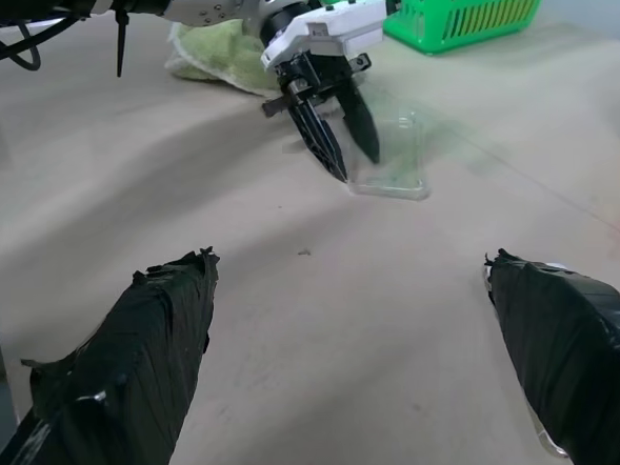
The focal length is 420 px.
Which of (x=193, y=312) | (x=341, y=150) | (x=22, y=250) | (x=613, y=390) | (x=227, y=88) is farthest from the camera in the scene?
(x=227, y=88)

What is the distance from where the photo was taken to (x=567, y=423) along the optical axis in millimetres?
70

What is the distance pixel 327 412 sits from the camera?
7.96 inches

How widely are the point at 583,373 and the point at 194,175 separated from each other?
0.312 meters

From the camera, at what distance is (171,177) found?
1.099ft

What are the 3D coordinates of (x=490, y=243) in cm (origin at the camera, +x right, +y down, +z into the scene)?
(12.4, 0.8, 28.5)

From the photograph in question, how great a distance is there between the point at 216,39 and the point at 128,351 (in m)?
0.425

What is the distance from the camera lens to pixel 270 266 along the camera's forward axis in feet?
0.885

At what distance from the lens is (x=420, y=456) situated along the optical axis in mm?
187

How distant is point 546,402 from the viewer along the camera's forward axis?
7.5cm

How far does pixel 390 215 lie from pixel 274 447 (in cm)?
17.7

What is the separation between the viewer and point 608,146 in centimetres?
37.1

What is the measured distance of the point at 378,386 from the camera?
0.692 ft

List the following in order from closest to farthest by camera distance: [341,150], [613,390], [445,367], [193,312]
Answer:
[613,390]
[193,312]
[445,367]
[341,150]

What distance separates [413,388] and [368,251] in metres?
0.097

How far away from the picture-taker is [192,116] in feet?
1.319

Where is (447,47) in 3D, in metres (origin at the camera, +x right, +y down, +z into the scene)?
(0.174, -0.234, 0.524)

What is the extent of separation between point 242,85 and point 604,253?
351 millimetres

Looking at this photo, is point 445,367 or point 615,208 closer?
point 445,367

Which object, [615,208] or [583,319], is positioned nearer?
[583,319]

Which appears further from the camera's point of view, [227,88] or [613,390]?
[227,88]

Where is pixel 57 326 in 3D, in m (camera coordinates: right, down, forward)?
(-0.148, 0.055, 0.241)

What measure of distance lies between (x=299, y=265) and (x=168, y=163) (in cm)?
15.7
